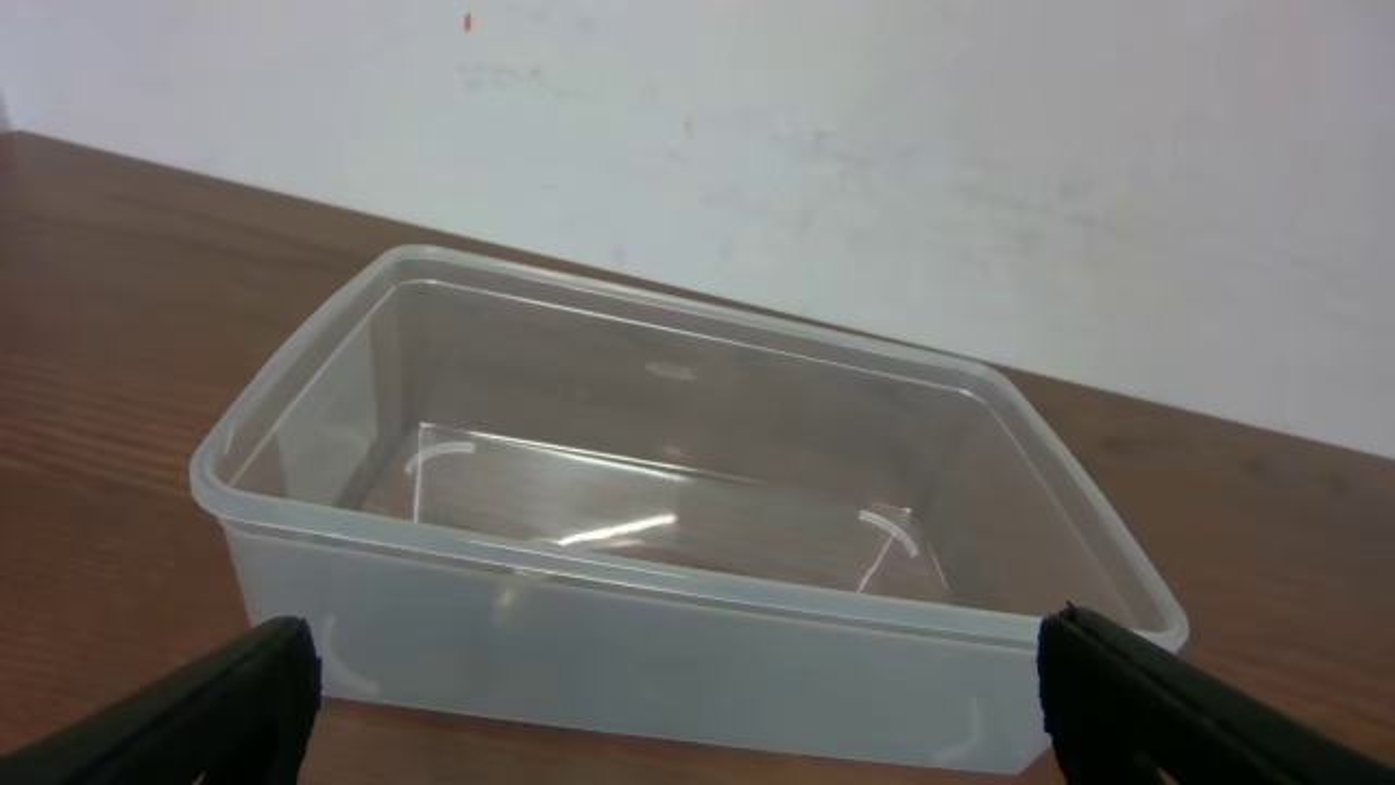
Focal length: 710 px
Prompt: Let me know whether the container exceeds 34 centimetres in width. Yes or no?
Response: No.

Prompt: The container: how long (cm)?
Response: 31.2 centimetres.

Prompt: Let me know the depth of the container. Report lengths in cm.
Response: 36.4 centimetres.

